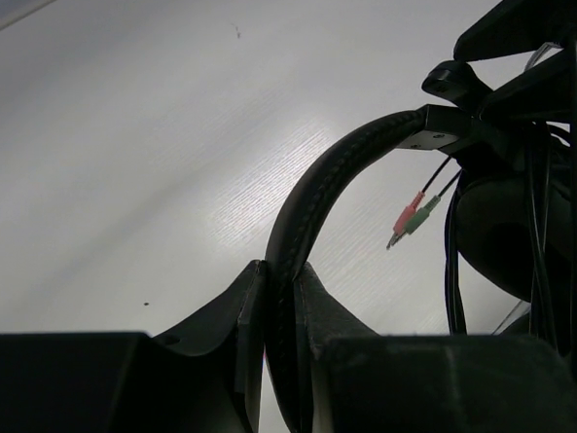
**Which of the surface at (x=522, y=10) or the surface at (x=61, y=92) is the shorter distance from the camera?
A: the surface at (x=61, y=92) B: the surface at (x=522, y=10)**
B

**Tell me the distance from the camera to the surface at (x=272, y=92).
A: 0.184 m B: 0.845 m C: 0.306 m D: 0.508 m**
D

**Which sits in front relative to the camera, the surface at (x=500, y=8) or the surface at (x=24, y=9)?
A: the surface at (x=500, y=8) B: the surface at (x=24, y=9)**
A

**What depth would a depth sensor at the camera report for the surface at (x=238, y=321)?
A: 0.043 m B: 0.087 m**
B

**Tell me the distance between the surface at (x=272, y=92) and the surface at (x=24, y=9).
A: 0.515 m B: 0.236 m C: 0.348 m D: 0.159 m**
C

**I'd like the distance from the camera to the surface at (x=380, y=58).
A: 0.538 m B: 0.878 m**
A

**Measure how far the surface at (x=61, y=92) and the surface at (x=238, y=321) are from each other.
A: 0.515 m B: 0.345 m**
A

